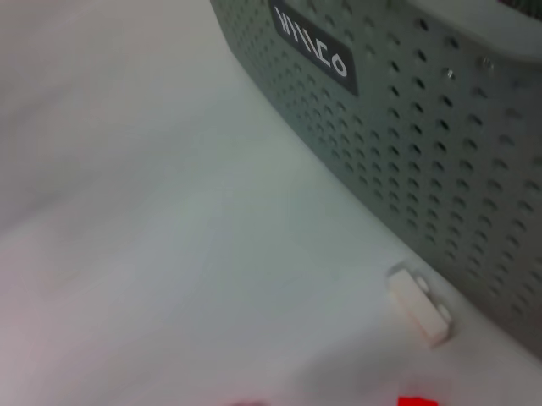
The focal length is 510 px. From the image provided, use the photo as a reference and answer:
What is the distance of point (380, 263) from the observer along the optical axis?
25.3cm

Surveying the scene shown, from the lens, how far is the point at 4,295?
295 millimetres

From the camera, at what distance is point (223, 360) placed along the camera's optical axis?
0.247 meters

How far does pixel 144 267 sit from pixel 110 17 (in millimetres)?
231

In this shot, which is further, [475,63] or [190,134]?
[190,134]

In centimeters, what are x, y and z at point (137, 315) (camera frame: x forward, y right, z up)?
(27.0, -7.3, -5.7)

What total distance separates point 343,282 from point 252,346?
0.177ft

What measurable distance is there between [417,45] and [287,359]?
157 mm

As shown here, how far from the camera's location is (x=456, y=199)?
17.5cm

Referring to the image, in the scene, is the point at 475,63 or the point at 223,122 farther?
the point at 223,122

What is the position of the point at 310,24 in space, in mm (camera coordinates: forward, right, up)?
(185, 12, 65)

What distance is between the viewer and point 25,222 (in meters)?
0.320

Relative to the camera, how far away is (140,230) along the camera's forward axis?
297 millimetres

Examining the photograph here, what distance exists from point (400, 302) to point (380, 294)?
0.034 feet

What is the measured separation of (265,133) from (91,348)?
0.155 m

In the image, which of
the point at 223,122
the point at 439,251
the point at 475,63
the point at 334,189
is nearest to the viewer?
the point at 475,63

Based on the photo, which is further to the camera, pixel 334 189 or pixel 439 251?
pixel 334 189

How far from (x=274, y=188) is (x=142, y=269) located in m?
0.086

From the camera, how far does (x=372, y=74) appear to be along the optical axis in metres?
0.169

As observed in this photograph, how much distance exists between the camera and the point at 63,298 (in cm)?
28.5

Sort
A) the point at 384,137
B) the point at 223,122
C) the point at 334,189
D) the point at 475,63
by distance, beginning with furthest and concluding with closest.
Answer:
the point at 223,122, the point at 334,189, the point at 384,137, the point at 475,63

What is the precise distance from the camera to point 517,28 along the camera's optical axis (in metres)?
0.102

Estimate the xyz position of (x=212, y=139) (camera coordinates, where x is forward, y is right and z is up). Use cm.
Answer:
(32.0, -4.0, 4.1)
